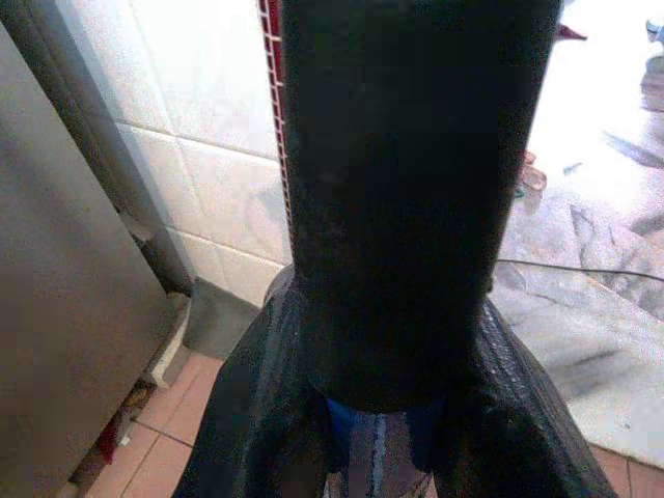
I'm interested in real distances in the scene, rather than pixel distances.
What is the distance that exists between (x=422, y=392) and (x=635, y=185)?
4.300 ft

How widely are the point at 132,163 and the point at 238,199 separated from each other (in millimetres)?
204

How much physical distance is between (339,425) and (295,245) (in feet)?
0.094

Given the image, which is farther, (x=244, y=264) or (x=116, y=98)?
(x=244, y=264)

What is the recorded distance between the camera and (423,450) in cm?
6.8

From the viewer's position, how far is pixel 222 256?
80.9 cm

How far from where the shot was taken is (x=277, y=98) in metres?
0.467

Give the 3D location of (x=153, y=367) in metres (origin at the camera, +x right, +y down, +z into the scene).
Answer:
(-0.355, 0.244, 0.828)

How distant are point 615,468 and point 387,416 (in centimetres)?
88.4

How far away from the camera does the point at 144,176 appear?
0.714 metres

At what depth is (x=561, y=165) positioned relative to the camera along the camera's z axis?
1158 millimetres

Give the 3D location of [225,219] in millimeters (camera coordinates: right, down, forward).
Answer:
(-180, -42, 709)

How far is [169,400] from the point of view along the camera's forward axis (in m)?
0.830

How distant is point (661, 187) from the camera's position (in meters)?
1.087

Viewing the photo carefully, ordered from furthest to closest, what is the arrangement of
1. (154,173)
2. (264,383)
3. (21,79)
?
(154,173) → (21,79) → (264,383)

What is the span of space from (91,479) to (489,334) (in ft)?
3.025

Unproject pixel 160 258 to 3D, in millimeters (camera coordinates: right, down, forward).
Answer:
(-365, 31, 889)

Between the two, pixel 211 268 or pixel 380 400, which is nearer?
pixel 380 400

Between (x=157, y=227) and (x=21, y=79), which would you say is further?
(x=157, y=227)

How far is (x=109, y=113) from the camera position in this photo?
0.628m

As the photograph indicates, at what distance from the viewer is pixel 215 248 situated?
2.615 feet

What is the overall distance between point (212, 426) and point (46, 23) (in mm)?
676

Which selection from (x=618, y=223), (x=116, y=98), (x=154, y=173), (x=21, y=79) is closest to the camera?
(x=21, y=79)
